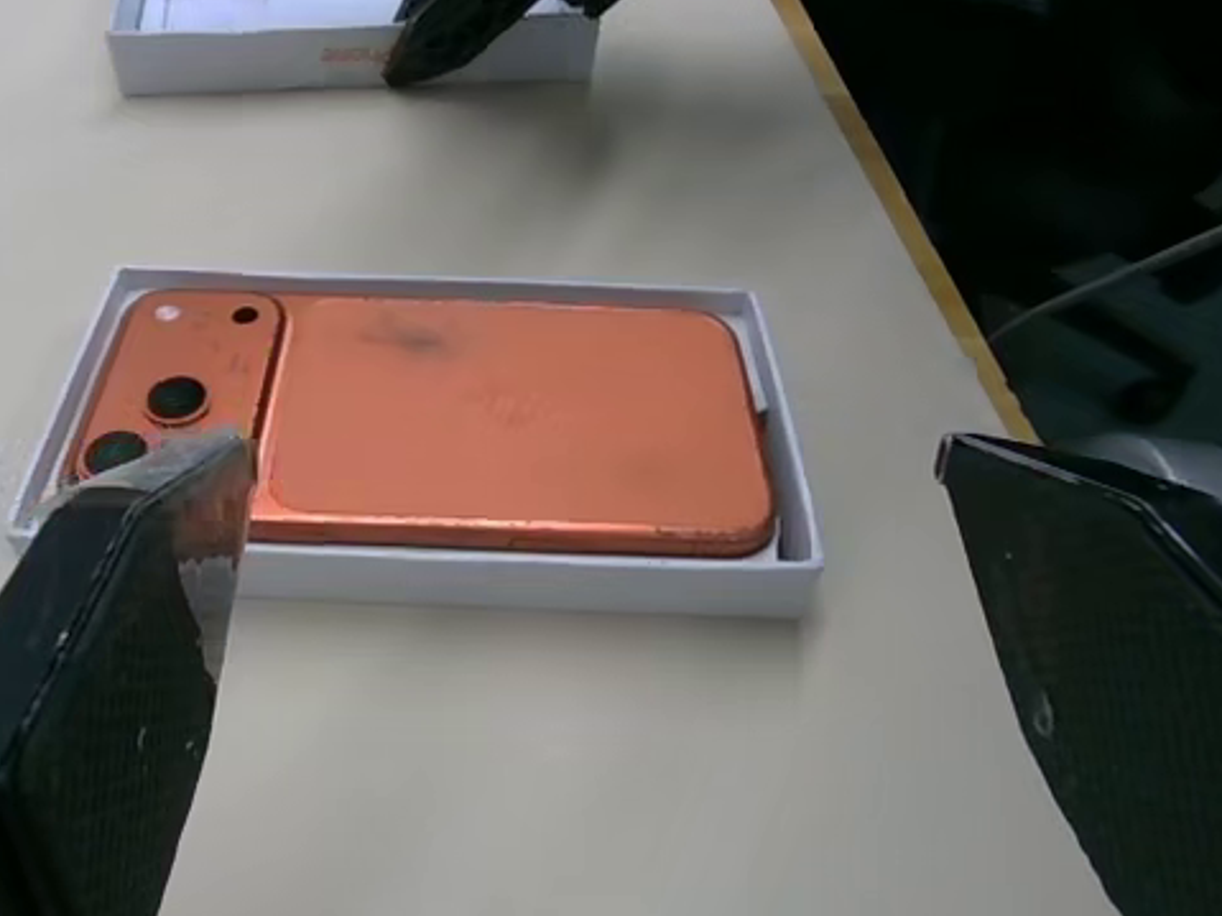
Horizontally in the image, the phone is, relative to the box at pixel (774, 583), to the left.
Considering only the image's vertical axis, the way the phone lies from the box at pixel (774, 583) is up.
